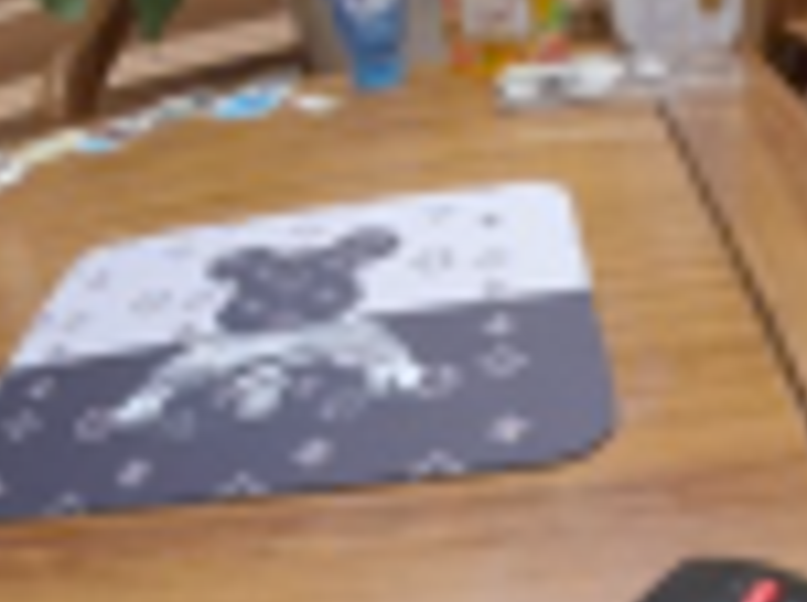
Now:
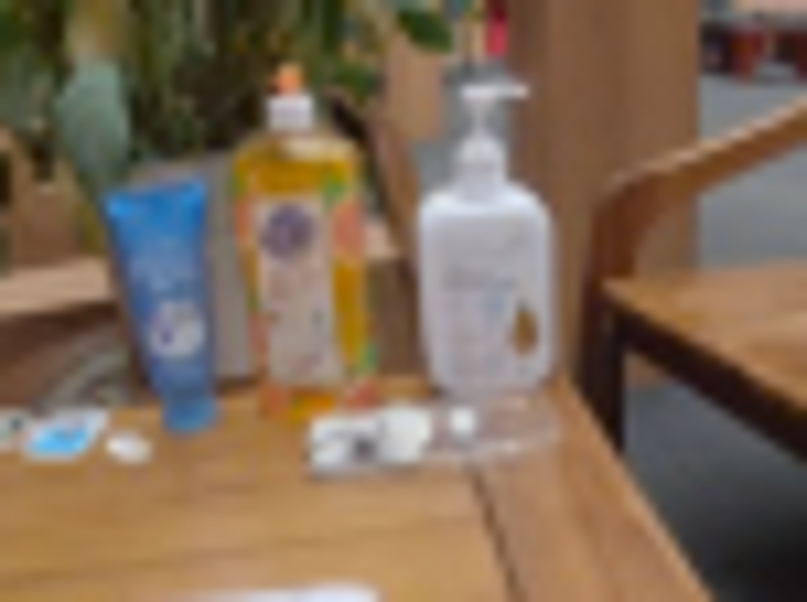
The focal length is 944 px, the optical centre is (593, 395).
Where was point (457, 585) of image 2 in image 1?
[644, 183]
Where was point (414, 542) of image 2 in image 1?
[602, 155]
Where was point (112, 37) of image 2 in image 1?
out of view
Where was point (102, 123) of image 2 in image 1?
out of view
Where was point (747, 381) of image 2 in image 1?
out of view
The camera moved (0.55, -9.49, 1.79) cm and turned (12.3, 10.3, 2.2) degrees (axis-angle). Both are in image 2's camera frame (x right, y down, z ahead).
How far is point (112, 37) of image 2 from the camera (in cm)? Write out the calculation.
In image 1: out of view, so can't triangulate
Estimated depth ≈ 83.5 cm
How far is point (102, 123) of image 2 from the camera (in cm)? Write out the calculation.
In image 1: out of view, so can't triangulate
Estimated depth ≈ 74.0 cm
